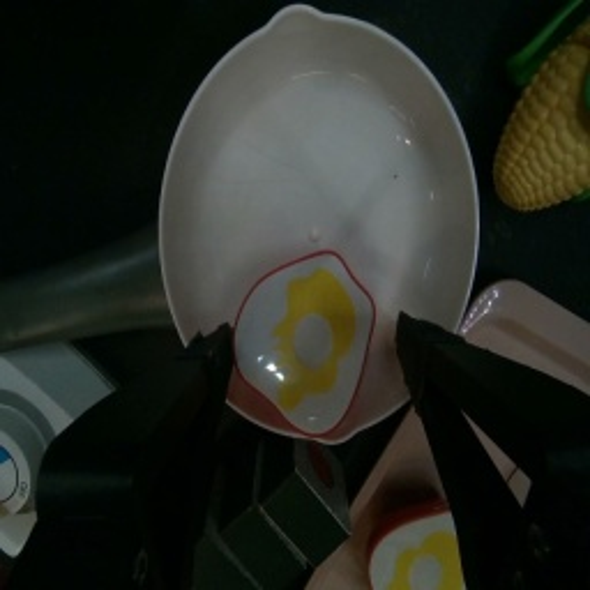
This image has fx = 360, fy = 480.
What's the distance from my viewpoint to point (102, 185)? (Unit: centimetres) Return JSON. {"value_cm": 16.2}
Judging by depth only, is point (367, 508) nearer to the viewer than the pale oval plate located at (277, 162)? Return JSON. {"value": false}
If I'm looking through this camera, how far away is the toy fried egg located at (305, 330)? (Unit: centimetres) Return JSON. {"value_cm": 14.8}
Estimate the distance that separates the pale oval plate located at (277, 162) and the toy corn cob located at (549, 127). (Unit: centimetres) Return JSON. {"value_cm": 9.8}
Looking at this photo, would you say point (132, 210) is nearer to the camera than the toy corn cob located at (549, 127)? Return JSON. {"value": false}
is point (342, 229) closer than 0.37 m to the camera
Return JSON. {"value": true}
